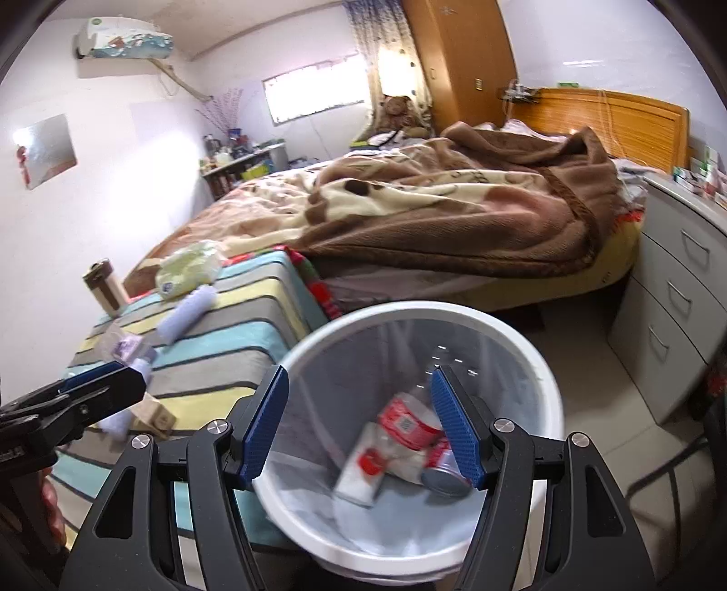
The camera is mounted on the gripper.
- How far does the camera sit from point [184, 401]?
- Around 24.3 centimetres
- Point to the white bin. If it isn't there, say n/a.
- [409, 314]
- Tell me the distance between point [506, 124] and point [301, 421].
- Around 180.6 centimetres
